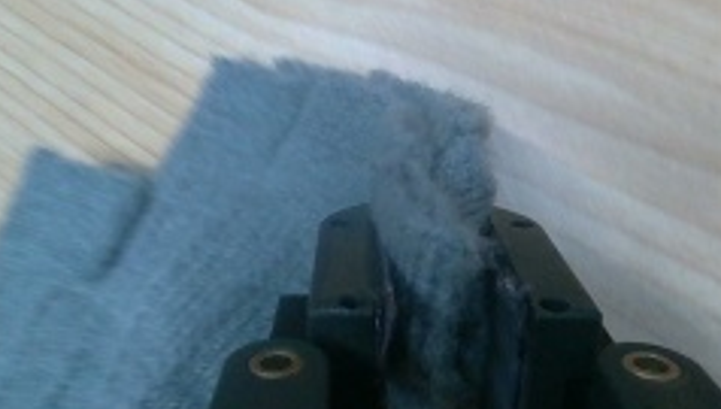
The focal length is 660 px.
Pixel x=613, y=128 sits 13.5 centimeters from the camera.
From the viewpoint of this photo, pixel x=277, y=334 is 8.2 centimeters away.
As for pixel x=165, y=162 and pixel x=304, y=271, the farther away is pixel x=165, y=162.
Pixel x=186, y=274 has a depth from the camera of 11.1 centimeters.
